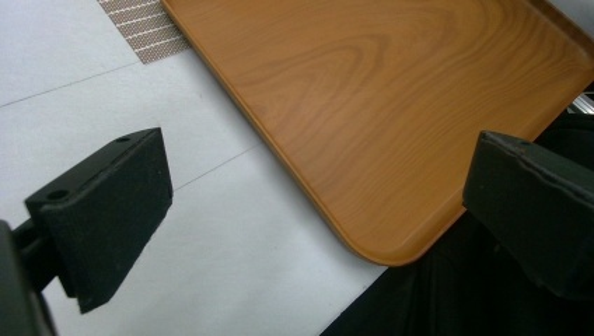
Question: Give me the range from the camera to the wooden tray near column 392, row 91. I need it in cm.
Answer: 23.6 centimeters

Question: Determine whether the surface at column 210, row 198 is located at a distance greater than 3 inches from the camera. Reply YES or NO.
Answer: YES

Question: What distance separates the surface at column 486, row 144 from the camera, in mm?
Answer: 81 millimeters

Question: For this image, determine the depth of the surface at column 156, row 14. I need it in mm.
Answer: 219 millimeters

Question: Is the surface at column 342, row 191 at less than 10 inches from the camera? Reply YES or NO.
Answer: YES

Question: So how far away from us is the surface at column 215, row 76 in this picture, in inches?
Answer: 8.2 inches

